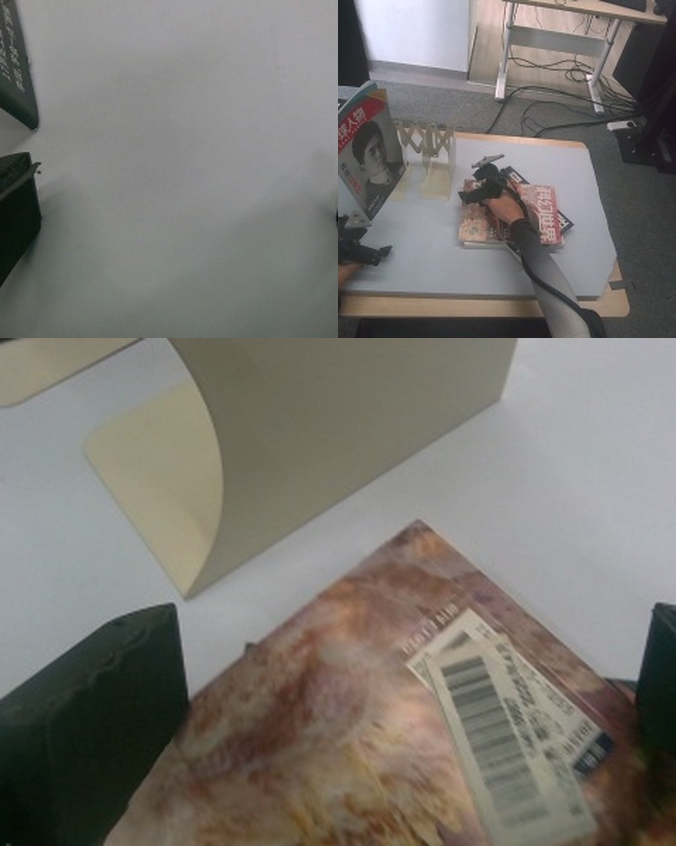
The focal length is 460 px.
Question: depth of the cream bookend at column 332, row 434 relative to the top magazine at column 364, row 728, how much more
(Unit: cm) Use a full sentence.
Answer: The distance from the camera to the cream bookend at column 332, row 434 exceeds that to the top magazine at column 364, row 728 by 3.8 centimeters.

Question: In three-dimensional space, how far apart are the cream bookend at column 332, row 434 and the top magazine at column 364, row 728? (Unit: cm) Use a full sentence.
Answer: The actual distance between the cream bookend at column 332, row 434 and the top magazine at column 364, row 728 is close to 8.1 centimeters.

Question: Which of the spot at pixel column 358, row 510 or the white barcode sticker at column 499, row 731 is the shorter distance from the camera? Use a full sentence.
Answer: Measured from the camera, the closer of the spot at pixel column 358, row 510 and the white barcode sticker at column 499, row 731 is the white barcode sticker at column 499, row 731.

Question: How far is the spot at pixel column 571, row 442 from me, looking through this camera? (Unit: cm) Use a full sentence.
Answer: The depth of the spot at pixel column 571, row 442 is 16.1 centimeters.

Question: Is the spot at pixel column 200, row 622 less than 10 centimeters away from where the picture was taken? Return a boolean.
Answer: false

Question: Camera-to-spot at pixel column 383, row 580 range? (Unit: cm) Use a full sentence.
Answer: Along the camera's viewing axis, the spot at pixel column 383, row 580 is 10.5 centimeters out.

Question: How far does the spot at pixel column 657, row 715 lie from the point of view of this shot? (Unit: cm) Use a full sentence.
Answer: From the look of it, the spot at pixel column 657, row 715 is 7.4 centimeters from the camera.

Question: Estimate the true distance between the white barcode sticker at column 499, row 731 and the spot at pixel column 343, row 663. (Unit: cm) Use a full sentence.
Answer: The Euclidean distance from the white barcode sticker at column 499, row 731 to the spot at pixel column 343, row 663 measures 3.4 centimeters.

